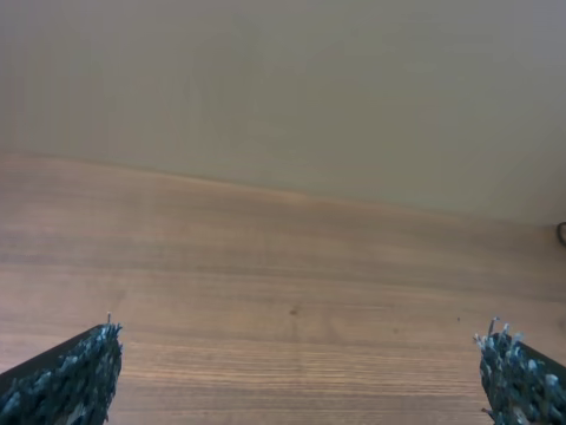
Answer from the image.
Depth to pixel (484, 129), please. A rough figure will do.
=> 62 centimetres.
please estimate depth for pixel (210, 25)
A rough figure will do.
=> 52 centimetres.
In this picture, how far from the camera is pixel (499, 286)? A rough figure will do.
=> 50 centimetres.
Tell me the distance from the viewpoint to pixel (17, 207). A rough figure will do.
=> 46 centimetres.
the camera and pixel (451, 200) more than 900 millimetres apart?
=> No.
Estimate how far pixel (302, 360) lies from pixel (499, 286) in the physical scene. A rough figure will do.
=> 32 centimetres.
